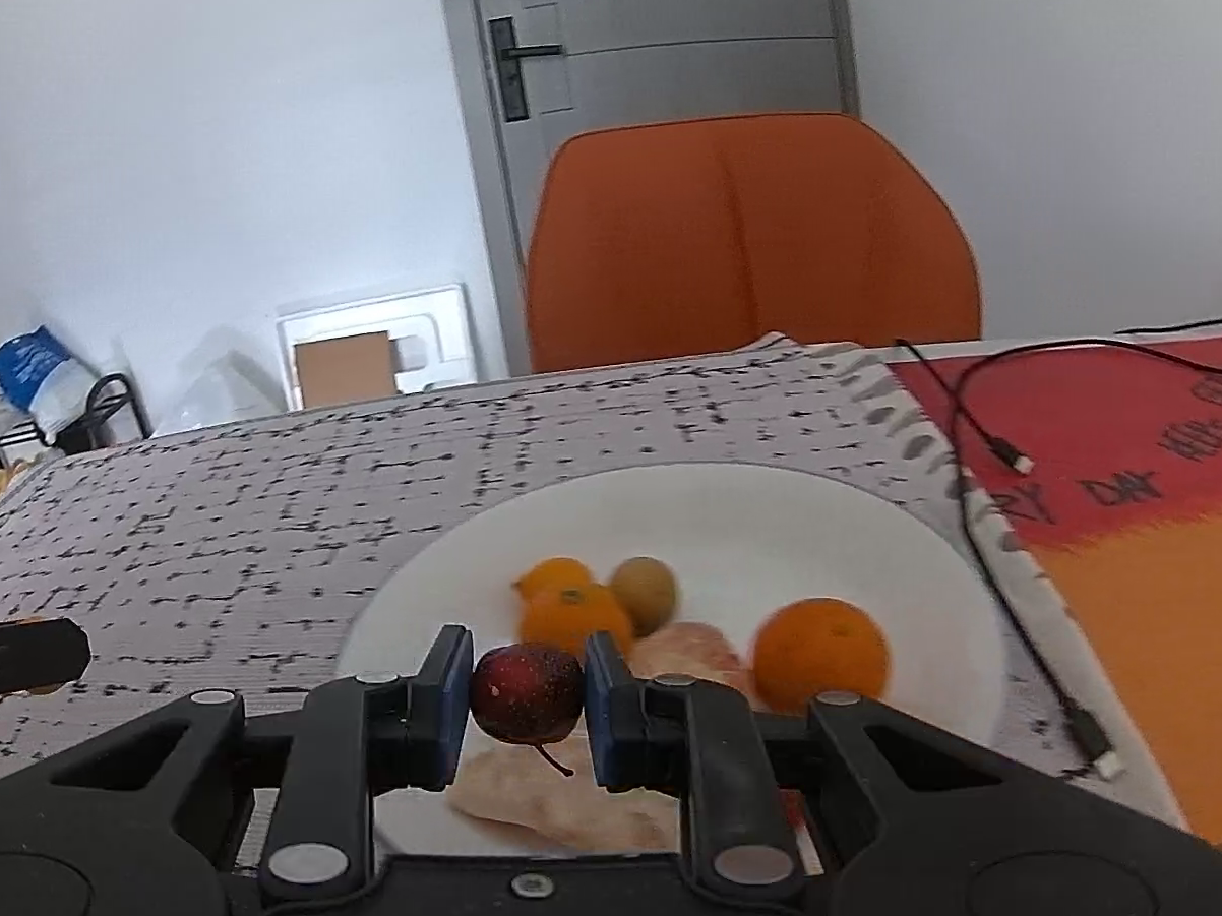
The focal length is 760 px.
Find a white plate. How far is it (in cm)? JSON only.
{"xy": [932, 564], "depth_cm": 22.6}
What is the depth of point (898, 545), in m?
0.242
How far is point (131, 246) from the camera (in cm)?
168.0
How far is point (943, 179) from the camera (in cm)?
118.0
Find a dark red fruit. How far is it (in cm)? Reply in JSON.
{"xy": [525, 691], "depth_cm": 11.5}
